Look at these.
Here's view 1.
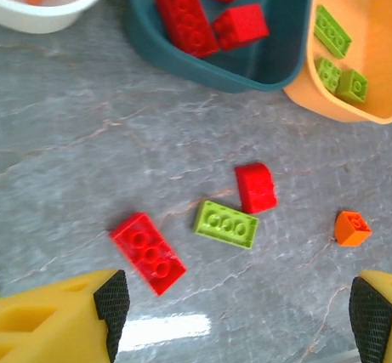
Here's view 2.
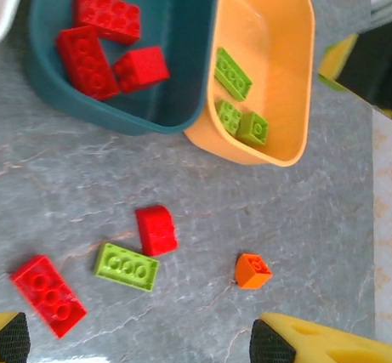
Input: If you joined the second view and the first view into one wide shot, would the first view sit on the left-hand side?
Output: yes
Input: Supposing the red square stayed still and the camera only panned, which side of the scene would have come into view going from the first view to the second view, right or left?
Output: right
